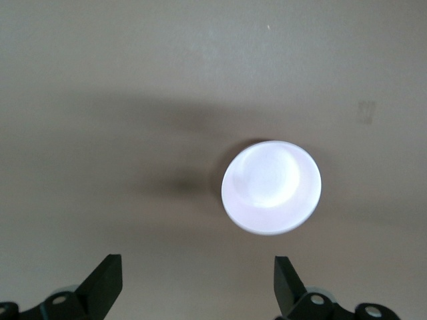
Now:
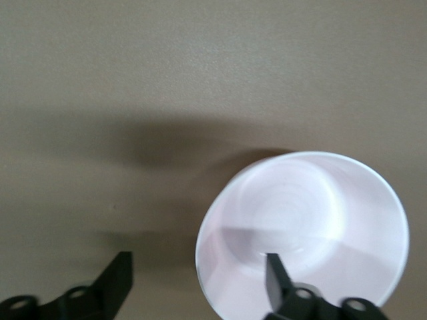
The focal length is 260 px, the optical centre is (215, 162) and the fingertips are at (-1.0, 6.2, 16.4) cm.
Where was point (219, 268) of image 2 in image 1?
[232, 198]
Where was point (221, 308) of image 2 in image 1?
[234, 216]
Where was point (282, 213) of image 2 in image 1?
[265, 172]
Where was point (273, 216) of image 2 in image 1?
[260, 172]
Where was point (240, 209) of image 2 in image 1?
[243, 169]
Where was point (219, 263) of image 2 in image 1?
[231, 196]
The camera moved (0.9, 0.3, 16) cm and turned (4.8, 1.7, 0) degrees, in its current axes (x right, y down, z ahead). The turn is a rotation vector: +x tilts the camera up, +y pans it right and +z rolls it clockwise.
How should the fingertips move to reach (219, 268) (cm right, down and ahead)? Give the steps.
Match in image 1: (232, 198)
Lens distortion: small
Without the rotation = (232, 198) rotated by (-4.8, -1.7, 0) degrees = (224, 220)
Shift in y = 220 - 268 = -48 px
Pixels from centre = 220 - 162 = 58 px
Depth = (focal length · move down - pixels from centre · move ahead) / shift = (260 · 0.3 - 58 · 16) / (-48) = (78 - 928) / (-48) = -850 / (-48) = 17.7 cm
Right of the camera = (x - centre x) · depth / focal length = (219 - 215) · 17.7 / 260 = 0.3 cm
Down from the camera = (y - centre y) · depth / focal length = (268 - 162) · 17.7 / 260 = 7.2 cm
From the fingertips = (right, down, depth) - fingertips = (0.3, 7.2, 17.7) - (-1.0, 6.2, 16.4) = (1.3, 1.0, 1.3) cm
Would closing now pinch that exact spot? maybe
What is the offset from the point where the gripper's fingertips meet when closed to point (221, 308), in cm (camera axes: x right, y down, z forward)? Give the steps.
Match in image 1: (234, 216)
Lens distortion: small
Without the rotation = (234, 216) rotated by (-4.8, -1.7, 0) degrees = (227, 239)
Shift in y = 239 - 308 = -69 px
Pixels from centre = 239 - 162 = 77 px
Depth = (focal length · move down - pixels from centre · move ahead) / shift = (260 · 0.3 - 77 · 16) / (-69) = (78 - 1232) / (-69) = -1154 / (-69) = 16.7 cm
Right of the camera = (x - centre x) · depth / focal length = (221 - 215) · 16.7 / 260 = 0.4 cm
Down from the camera = (y - centre y) · depth / focal length = (308 - 162) · 16.7 / 260 = 9.4 cm
From the fingertips = (right, down, depth) - fingertips = (0.4, 9.4, 16.7) - (-1.0, 6.2, 16.4) = (1.4, 3.2, 0.3) cm
Would closing now pinch that exact spot? no
